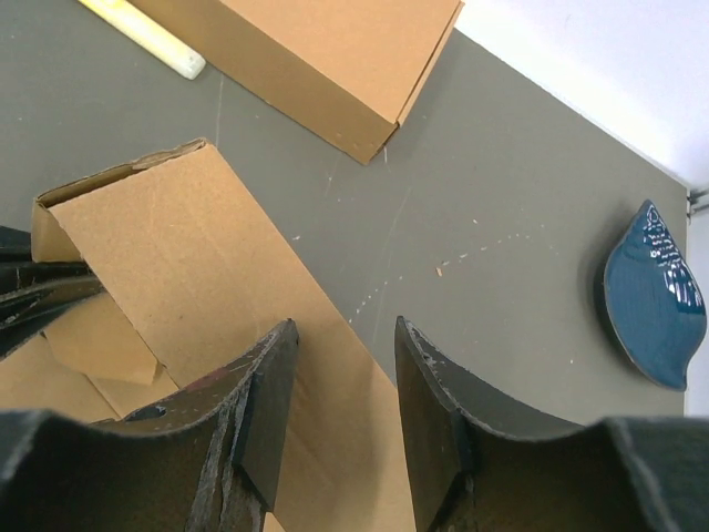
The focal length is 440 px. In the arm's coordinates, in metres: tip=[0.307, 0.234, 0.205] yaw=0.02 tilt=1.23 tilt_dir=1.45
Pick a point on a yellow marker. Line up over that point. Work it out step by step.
Yellow marker: pixel (173, 52)
Spot straight below the gripper: (331, 334)
Gap right in the picture ≈ -0.086 m
Gap up in the picture ≈ 0.248 m
Picture right, in the arm's axes = (cos(yaw), sin(yaw)) = (cos(0.02), sin(0.02)) = (1.000, 0.020)
Picture up, in the arm's axes = (-sin(yaw), cos(yaw)) = (-0.020, 1.000)
Move = gap right × picture right + gap up × picture up = -0.086 × (1.000, 0.020) + 0.248 × (-0.020, 1.000) = (-0.091, 0.246) m
Target = tip + move = (0.307, 0.234) + (-0.091, 0.246) = (0.216, 0.480) m
Length of the move = √((-0.091)² + 0.246²) = 0.262 m
Lined up already (within 0.02 m)? 0.262 ≥ 0.02, so no
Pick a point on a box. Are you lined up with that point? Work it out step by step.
Box: pixel (343, 65)
Spot straight below the gripper: (331, 334)
Gap right in the picture ≈ 0.043 m
Gap up in the picture ≈ 0.236 m
Picture right, in the arm's axes = (cos(yaw), sin(yaw)) = (cos(0.02), sin(0.02)) = (1.000, 0.020)
Picture up, in the arm's axes = (-sin(yaw), cos(yaw)) = (-0.020, 1.000)
Move = gap right × picture right + gap up × picture up = 0.043 × (1.000, 0.020) + 0.236 × (-0.020, 1.000) = (0.038, 0.237) m
Target = tip + move = (0.307, 0.234) + (0.038, 0.237) = (0.345, 0.471) m
Length of the move = √(0.038² + 0.237²) = 0.240 m
Lined up (within 0.02 m)? 0.240 ≥ 0.02, so no
